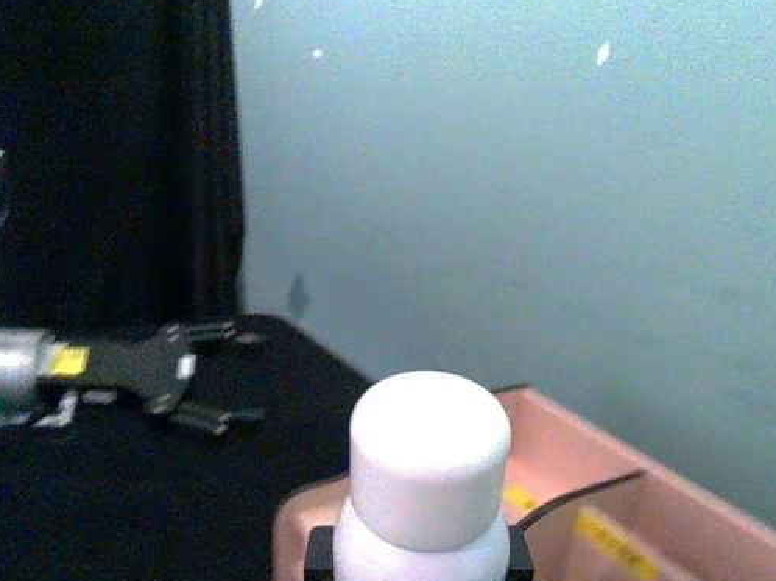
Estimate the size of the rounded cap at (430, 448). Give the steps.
Physical size ≈ 3.8 cm
Endpoints: (430, 371), (430, 550)
Apparent size = 550 − 371 = 179 px
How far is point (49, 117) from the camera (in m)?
0.834
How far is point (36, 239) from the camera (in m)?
0.868
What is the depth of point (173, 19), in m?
0.902
